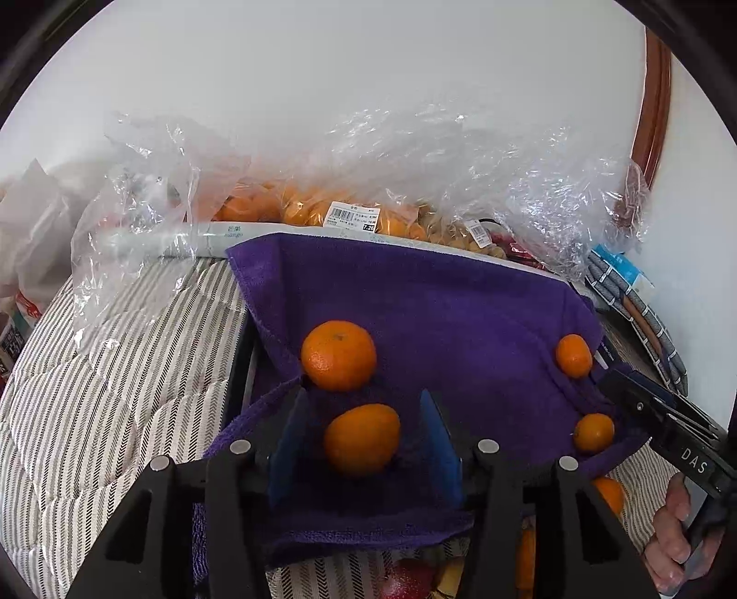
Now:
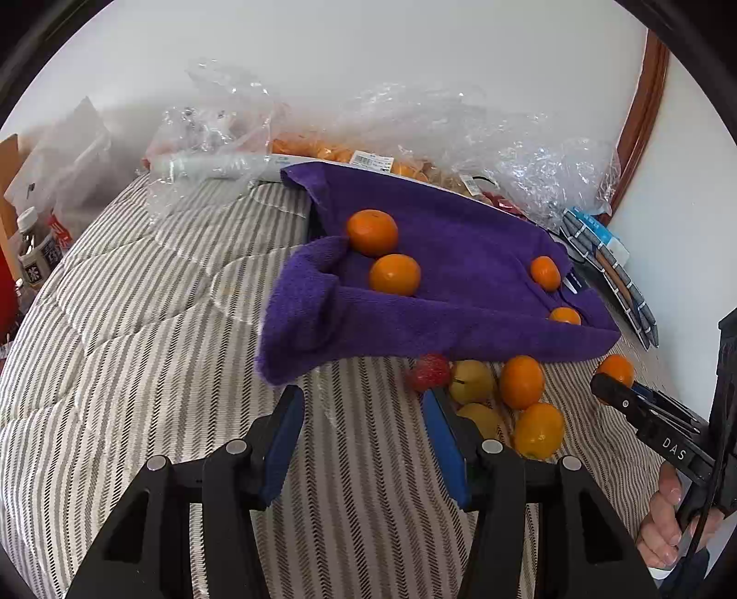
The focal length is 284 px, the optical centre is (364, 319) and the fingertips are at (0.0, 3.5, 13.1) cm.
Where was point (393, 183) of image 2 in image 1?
[376, 253]
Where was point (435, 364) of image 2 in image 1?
[410, 581]
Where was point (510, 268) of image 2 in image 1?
[532, 356]
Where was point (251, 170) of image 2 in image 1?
[196, 249]
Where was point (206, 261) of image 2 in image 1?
[134, 404]
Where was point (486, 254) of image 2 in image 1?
[502, 342]
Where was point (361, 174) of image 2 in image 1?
[333, 246]
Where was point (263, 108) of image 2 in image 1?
[186, 173]
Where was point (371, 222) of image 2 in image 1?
[334, 348]
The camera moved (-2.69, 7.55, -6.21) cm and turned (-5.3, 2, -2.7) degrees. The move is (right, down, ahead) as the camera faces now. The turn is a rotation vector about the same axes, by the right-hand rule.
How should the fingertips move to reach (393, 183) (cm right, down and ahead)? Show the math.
Match in image 1: (376, 253)
Lens distortion: too large to triangulate
Estimated depth ~ 29.0 cm
Right of the camera ~ 3.2 cm
Down from the camera ~ -15.3 cm
From the fingertips = (right, down, depth) - fingertips = (3.2, -15.3, 29.0) - (0.0, 3.5, 13.1) = (3.2, -18.8, 15.9) cm
Between the fingers? no
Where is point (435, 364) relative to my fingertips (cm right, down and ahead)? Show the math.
Match in image 1: (410, 581)
Lens distortion: too large to triangulate
Estimated depth ~ 14.9 cm
Right of the camera = (x - centre x) * depth / focal length = (435 - 364) * 14.9 / 284 = 3.7 cm
Down from the camera = (y - centre y) * depth / focal length = (364 - 319) * 14.9 / 284 = 2.4 cm
From the fingertips = (right, down, depth) - fingertips = (3.7, 2.4, 14.9) - (0.0, 3.5, 13.1) = (3.7, -1.1, 1.8) cm
Between the fingers? no
